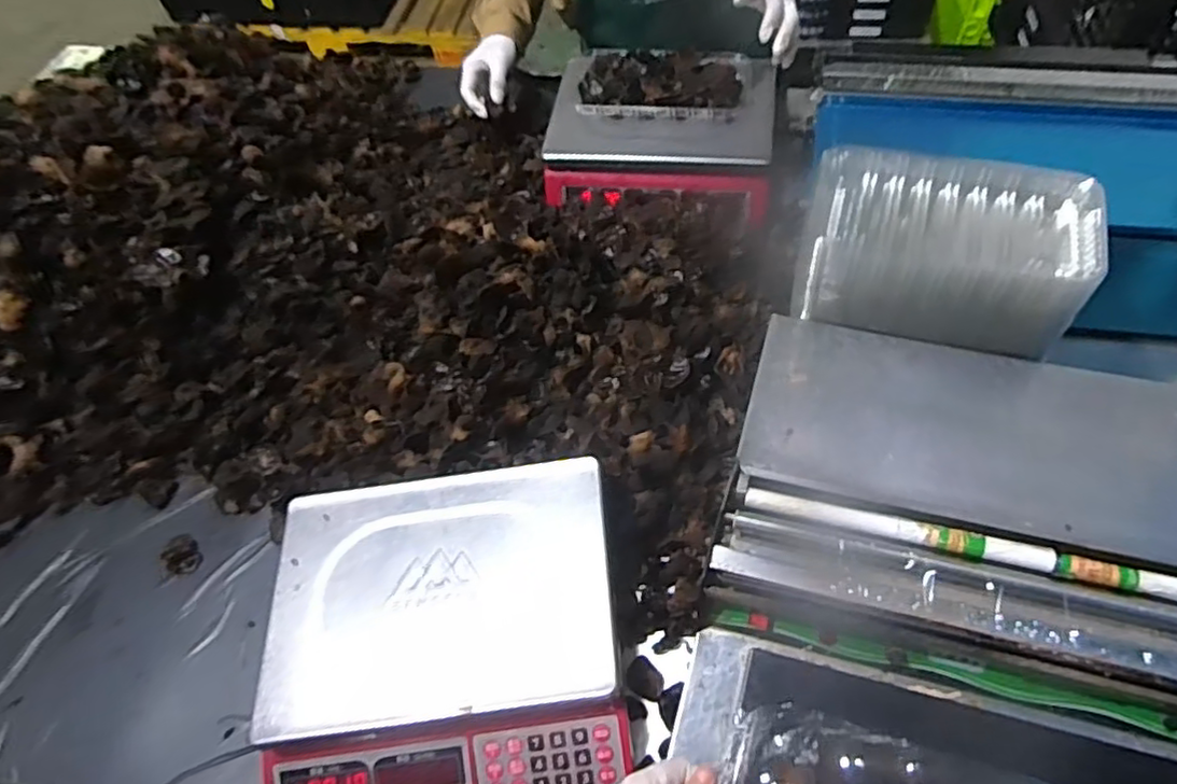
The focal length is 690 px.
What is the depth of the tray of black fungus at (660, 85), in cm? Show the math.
Opposite edges: (577, 82), (744, 88)
Actual size ~ 22.0 cm
Apparent size = sqrt((744 - 577)**2 + (88 - 82)**2) = 167 px
Distance from the camera = focal length * actual size / apparent size = 690 * 22.0 / 167 = 90.9 cm
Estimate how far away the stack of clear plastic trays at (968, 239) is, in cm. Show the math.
Opposite edges: (804, 222), (1107, 272)
Actual size ~ 28.1 cm
Apparent size = sqrt((1107 - 804)**2 + (272 - 222)**2) = 307 px
Distance from the camera = focal length * actual size / apparent size = 690 * 28.1 / 307 = 63.2 cm
